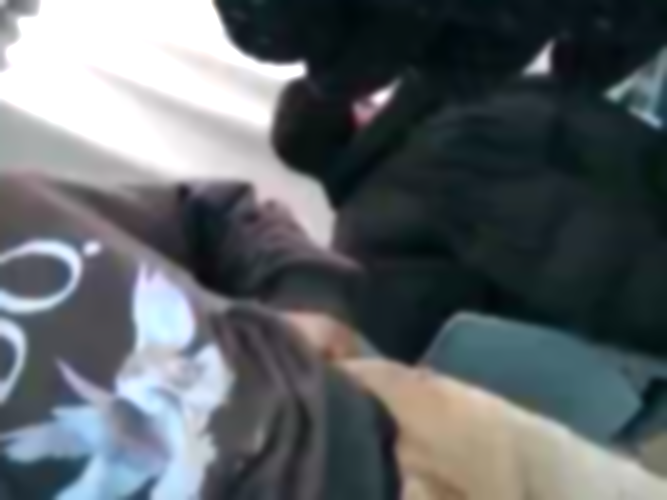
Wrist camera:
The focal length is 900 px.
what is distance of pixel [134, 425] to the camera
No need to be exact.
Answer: ~64 centimetres
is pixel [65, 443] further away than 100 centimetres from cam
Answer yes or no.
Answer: no
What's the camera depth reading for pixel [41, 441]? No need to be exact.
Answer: ~61 centimetres
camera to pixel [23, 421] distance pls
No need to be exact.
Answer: ~62 centimetres
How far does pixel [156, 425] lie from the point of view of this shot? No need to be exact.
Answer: ~64 centimetres
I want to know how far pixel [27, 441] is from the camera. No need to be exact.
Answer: ~61 centimetres
